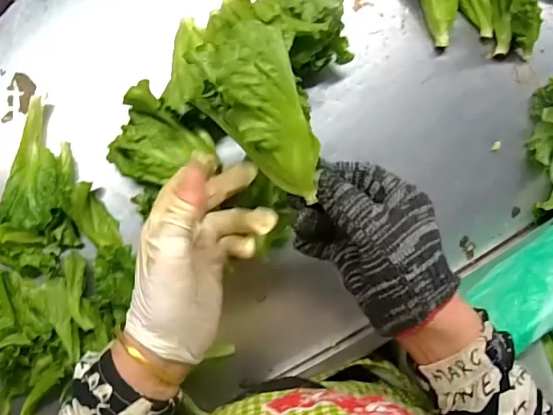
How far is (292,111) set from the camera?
308 mm

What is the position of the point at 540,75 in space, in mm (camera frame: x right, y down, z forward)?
(304, -162, 498)

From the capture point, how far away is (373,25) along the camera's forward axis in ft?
1.565

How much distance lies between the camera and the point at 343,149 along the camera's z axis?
0.472 metres

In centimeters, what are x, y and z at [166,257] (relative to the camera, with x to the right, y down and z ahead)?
(-6.5, 2.9, 28.8)

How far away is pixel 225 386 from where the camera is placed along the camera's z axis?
0.457 metres

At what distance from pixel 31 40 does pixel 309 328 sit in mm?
404

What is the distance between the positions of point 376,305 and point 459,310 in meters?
0.056

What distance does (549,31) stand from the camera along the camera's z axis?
0.498 meters

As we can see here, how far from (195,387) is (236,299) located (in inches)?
3.85

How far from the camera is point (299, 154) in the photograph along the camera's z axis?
0.316m

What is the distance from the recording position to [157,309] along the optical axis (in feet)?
0.944

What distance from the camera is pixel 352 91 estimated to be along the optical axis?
47.4 centimetres

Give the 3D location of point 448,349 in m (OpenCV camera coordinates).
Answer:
(0.114, 0.088, 0.298)

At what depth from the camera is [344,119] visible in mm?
471
